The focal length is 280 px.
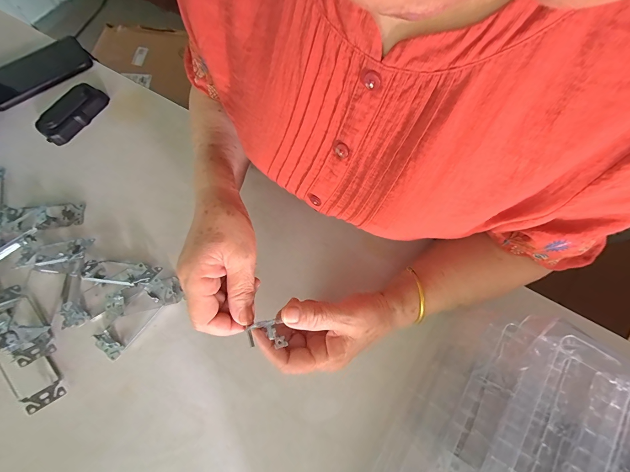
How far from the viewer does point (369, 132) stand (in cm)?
21.6

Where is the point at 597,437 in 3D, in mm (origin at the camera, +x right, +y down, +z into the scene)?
(215, 153, 211)

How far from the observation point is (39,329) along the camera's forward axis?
13.48 inches

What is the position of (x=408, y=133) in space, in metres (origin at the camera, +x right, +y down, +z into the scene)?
(0.069, -0.075, 0.202)

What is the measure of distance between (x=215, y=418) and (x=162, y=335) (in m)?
0.119

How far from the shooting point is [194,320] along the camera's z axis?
24.3cm

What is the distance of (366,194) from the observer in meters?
0.241

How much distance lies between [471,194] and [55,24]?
2.342m

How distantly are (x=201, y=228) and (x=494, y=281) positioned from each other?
0.316m

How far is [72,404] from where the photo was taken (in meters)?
0.326

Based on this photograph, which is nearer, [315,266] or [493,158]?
[493,158]

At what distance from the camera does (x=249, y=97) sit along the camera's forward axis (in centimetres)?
24.1

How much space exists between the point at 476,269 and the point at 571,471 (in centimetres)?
17.4

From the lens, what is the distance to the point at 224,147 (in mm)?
321

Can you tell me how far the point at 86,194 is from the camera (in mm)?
411

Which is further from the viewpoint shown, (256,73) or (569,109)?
(256,73)

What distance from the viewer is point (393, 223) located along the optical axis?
0.781 feet

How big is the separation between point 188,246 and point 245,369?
0.181 meters

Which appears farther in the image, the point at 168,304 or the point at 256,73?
the point at 168,304

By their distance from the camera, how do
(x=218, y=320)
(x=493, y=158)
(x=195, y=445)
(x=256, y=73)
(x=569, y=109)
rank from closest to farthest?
(x=569, y=109), (x=493, y=158), (x=256, y=73), (x=218, y=320), (x=195, y=445)

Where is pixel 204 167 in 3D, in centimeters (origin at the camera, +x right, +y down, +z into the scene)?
(-11.5, -7.1, 29.0)

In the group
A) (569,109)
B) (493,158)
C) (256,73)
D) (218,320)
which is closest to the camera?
(569,109)

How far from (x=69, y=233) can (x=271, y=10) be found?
40.3 cm
